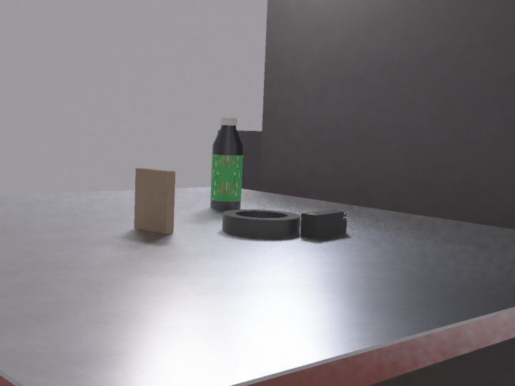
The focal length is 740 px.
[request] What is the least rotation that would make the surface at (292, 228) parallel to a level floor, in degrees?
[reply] 90 deg
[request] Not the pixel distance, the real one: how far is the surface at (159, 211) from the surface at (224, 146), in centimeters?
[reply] 30.3 cm
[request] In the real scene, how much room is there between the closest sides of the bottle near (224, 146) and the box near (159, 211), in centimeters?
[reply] 26.1 cm
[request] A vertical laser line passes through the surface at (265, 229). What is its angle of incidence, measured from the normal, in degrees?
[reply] 90 deg
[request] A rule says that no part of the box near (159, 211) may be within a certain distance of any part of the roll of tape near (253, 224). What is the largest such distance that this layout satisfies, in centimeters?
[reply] 7.6 cm
